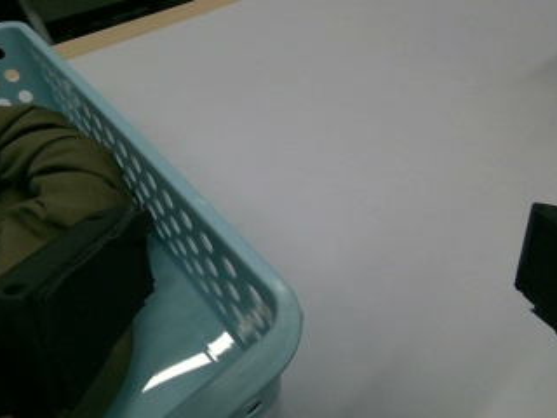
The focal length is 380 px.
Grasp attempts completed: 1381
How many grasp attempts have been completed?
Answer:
A total of 1381 grasp attempts have been completed.
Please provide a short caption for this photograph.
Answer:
Gripper over a basket holding fabric
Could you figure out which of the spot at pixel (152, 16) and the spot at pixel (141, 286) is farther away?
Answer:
spot at pixel (152, 16)
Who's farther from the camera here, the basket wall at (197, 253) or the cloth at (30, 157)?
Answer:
cloth
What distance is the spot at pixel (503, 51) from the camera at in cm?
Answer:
35.5
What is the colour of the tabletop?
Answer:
White or pale grey
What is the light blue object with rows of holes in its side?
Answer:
A plastic basket
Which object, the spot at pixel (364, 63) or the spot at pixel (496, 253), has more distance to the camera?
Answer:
spot at pixel (364, 63)
